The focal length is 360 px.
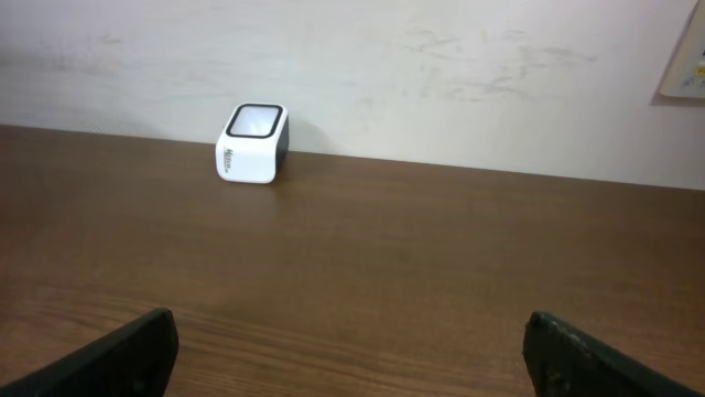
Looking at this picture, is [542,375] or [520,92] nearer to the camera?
[542,375]

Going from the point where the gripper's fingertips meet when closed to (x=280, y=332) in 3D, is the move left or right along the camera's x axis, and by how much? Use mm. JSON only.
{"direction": "left", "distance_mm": 58}

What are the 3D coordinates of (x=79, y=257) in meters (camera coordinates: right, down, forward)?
(-0.289, 0.065, 0.379)

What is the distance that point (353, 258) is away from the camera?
39.2 centimetres

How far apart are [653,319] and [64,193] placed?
71.0 cm

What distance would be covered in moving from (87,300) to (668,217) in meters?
0.698

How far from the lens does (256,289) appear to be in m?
0.346

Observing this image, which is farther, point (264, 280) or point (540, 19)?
point (540, 19)

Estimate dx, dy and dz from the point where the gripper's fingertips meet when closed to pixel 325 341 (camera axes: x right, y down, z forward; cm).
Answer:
(-2.0, 8.5, 20.2)

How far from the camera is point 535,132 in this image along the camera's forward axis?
563 millimetres

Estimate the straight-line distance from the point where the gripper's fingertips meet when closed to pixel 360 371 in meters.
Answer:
0.205

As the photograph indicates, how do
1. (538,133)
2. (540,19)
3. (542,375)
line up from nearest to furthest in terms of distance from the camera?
(542,375) < (540,19) < (538,133)

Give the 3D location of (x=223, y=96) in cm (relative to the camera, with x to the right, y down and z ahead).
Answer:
(-22.2, -17.7, 62.6)

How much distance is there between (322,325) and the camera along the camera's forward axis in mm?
311

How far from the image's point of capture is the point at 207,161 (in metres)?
0.601

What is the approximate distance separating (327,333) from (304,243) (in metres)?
0.131

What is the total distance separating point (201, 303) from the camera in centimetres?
32.8

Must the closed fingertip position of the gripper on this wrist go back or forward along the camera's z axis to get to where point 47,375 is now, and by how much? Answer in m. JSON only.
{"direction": "back", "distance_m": 0.035}

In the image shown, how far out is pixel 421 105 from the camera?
57.4 centimetres

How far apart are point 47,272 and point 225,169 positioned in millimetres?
240

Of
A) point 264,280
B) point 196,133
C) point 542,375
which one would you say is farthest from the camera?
point 196,133

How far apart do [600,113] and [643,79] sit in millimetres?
64

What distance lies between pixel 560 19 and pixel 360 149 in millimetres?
344

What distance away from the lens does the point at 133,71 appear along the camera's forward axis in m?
0.632

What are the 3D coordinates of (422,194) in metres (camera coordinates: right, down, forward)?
(0.106, -0.004, 0.520)

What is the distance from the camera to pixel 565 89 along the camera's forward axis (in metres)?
0.525
